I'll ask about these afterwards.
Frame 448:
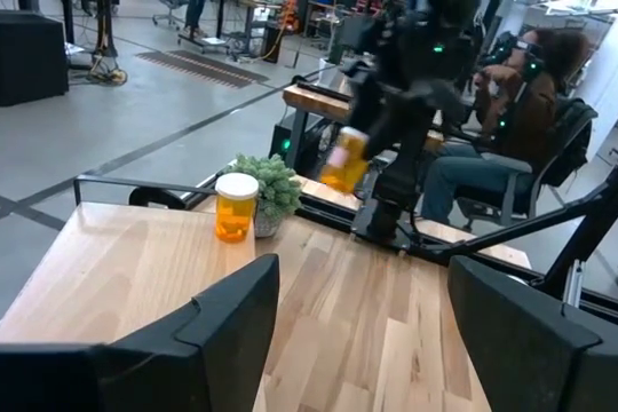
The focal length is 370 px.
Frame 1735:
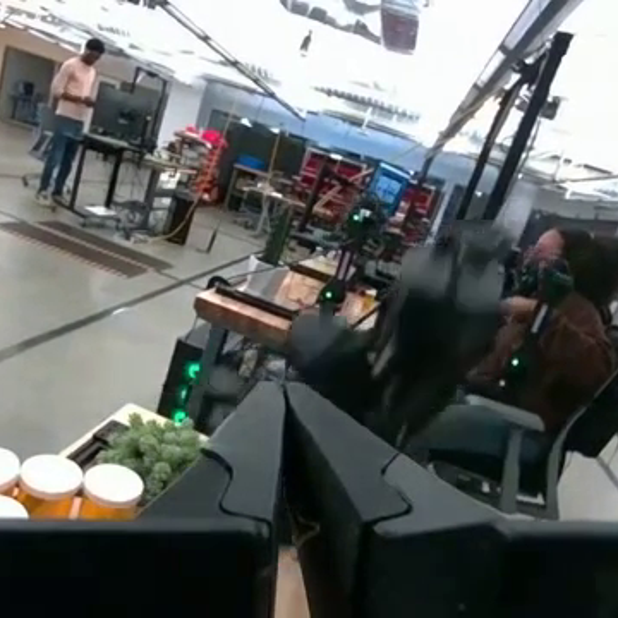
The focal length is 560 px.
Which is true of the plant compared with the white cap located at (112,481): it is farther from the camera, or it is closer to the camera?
Farther
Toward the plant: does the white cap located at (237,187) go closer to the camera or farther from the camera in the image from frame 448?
Farther
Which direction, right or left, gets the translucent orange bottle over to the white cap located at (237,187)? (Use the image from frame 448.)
Left
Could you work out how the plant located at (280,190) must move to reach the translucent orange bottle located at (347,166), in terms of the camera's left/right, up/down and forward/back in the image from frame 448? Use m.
0.107 m to the right, 0.011 m up, 0.268 m back
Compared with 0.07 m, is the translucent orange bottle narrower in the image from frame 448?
Yes
